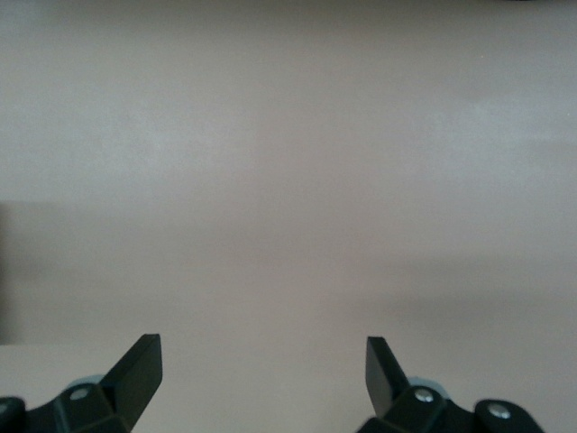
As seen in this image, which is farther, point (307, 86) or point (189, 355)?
point (189, 355)

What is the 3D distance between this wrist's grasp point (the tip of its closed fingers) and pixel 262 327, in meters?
0.47

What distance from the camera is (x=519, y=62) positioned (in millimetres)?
562

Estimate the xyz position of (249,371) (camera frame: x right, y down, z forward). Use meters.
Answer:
(-0.074, 0.273, 0.620)

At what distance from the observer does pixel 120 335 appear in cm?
61.7

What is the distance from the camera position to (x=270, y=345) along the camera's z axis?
61.4cm

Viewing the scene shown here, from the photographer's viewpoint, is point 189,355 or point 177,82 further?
point 189,355

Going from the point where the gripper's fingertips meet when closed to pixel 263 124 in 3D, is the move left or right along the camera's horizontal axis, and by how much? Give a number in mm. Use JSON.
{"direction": "left", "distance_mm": 34}

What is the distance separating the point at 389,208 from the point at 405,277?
12.2 centimetres

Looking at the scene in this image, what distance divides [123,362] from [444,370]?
62.9cm

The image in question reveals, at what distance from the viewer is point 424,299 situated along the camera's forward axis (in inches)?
23.69

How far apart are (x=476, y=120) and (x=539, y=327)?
37.7 cm

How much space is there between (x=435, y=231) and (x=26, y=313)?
0.73 metres

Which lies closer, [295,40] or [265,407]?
[295,40]

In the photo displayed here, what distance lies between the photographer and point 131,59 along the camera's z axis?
0.57 m

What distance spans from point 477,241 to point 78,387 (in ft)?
2.02

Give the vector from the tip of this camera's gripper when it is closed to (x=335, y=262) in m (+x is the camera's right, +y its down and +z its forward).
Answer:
(0.088, 0.016, 0.434)

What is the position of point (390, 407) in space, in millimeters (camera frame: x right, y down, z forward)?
(30, 58, 105)

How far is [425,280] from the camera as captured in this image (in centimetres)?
59.8

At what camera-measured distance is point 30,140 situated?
1.928ft

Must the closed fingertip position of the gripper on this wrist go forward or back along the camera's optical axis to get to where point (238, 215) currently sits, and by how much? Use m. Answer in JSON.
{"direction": "forward", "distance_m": 0.430}

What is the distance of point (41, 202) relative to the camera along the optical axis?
59.7 centimetres

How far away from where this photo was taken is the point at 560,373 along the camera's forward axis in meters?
0.61

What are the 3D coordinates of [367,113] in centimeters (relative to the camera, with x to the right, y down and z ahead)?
(12.6, -17.2, 57.4)

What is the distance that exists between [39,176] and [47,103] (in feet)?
0.41
